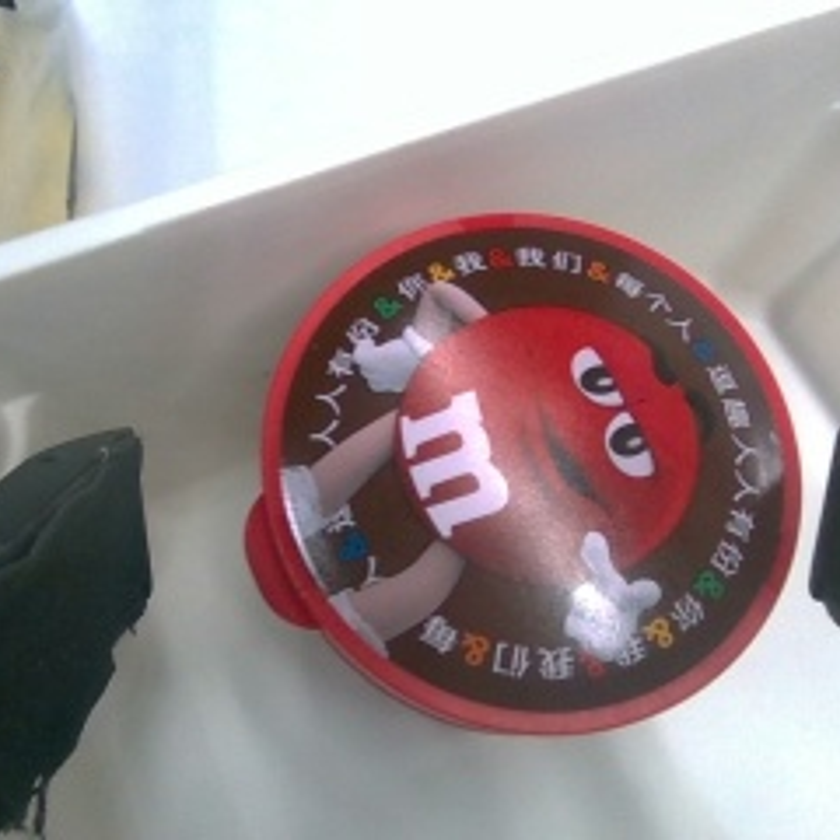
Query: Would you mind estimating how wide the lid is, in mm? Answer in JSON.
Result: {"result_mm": 62}
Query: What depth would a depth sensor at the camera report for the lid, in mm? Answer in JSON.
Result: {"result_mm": 83}
